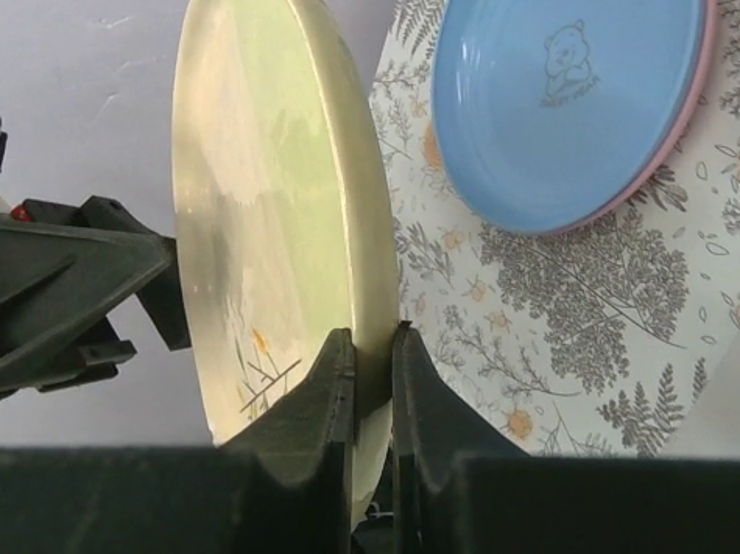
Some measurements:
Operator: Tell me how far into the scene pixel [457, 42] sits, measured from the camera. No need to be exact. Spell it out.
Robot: forty-one centimetres
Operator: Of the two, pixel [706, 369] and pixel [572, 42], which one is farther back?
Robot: pixel [572, 42]
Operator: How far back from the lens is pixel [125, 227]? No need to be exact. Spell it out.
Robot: thirty-four centimetres
